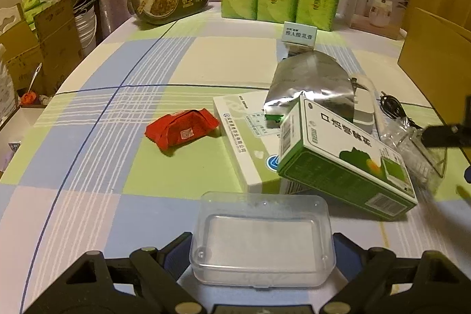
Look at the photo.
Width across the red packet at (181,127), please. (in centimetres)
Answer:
2.9 centimetres
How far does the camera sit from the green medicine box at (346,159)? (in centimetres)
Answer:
15.3 centimetres
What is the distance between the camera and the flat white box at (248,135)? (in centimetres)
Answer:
21.0 centimetres
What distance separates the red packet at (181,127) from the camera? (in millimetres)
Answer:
223 millimetres
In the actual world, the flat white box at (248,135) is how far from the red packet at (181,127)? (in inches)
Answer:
2.5 inches
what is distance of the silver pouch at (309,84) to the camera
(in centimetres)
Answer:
22.0 centimetres
